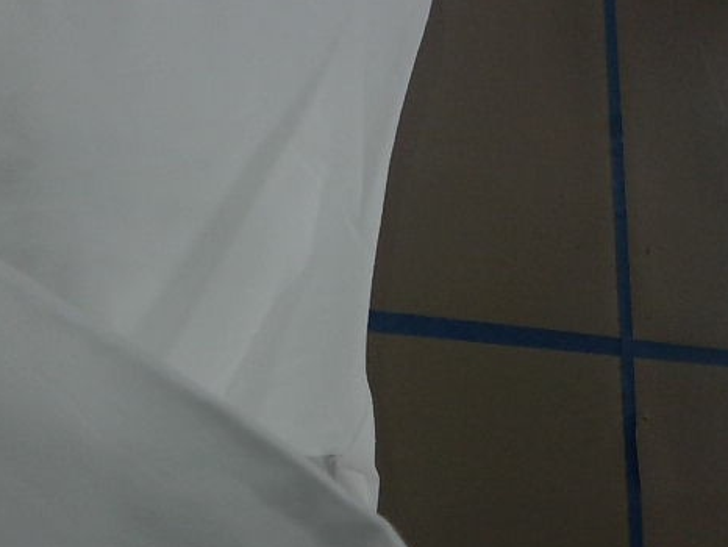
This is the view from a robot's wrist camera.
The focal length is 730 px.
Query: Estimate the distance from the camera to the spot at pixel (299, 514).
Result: 20.0 cm
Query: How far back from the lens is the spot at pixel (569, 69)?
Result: 42.2 cm
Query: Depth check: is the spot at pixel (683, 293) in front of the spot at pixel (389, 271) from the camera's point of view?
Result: No
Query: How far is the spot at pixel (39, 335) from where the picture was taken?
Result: 21.1 cm
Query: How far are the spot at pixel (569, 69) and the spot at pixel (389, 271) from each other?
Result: 18.1 cm
